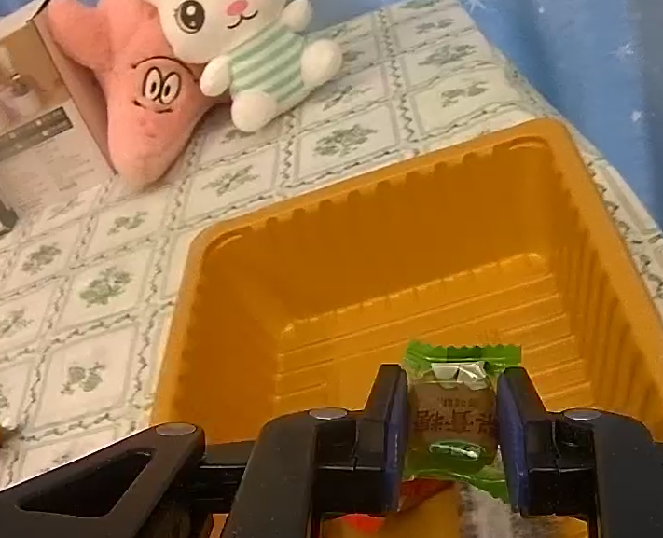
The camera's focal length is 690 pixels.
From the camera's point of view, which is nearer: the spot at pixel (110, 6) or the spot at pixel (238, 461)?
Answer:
The spot at pixel (238, 461).
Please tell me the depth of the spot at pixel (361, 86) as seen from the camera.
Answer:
About 615 millimeters.
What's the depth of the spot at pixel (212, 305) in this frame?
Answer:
About 368 millimeters.
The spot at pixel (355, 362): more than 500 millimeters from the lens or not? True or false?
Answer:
False.
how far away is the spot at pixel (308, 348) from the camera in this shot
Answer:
About 392 millimeters.
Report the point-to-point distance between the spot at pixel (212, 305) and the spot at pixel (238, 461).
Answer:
About 279 millimeters.
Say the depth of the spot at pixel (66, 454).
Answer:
About 405 millimeters.
